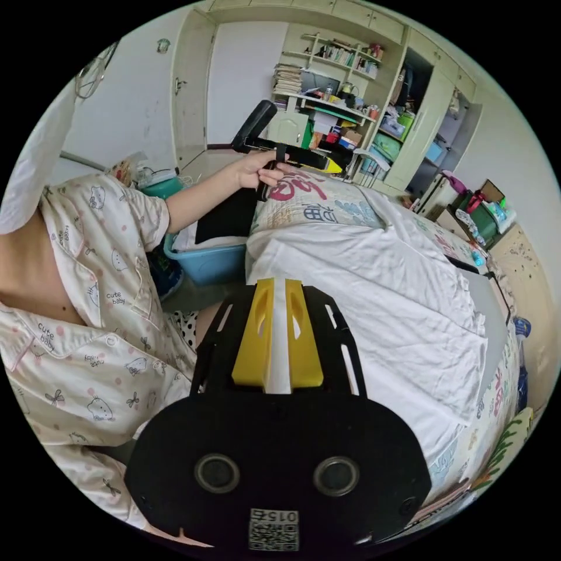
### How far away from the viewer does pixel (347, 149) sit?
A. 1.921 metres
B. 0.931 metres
A

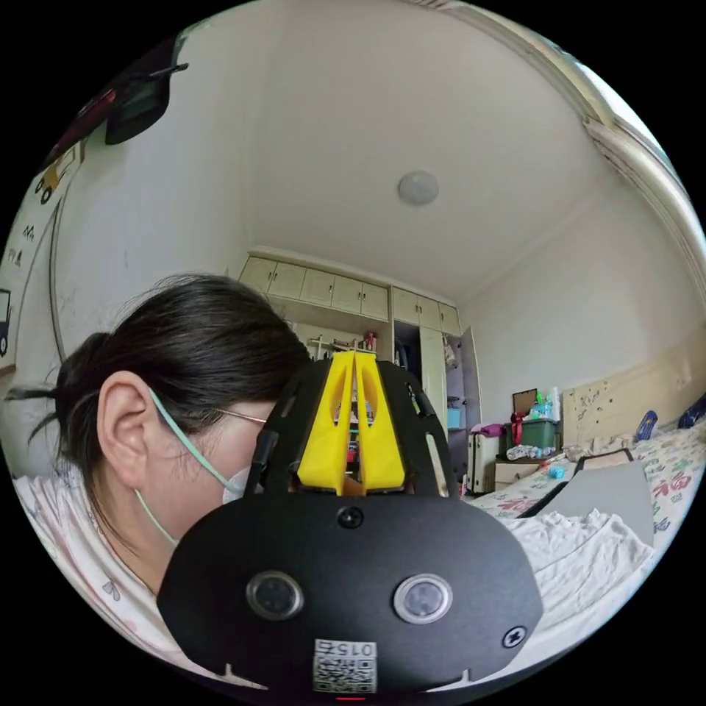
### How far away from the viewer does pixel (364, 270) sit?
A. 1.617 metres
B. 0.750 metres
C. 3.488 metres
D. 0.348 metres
C

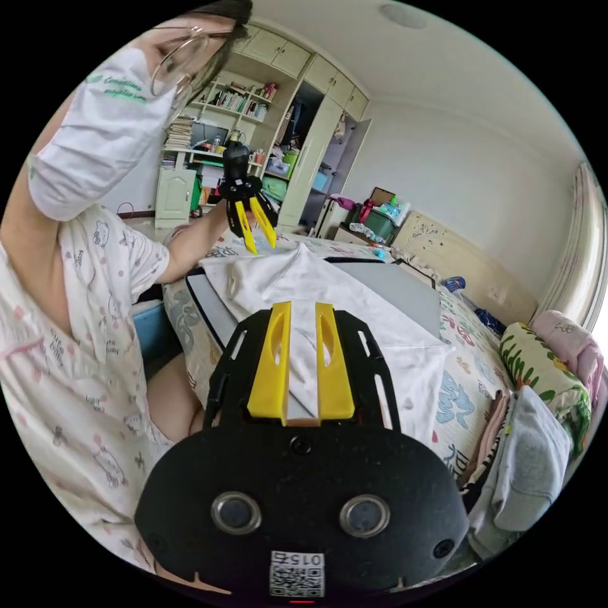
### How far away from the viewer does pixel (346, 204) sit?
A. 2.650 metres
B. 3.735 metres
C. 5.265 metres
A

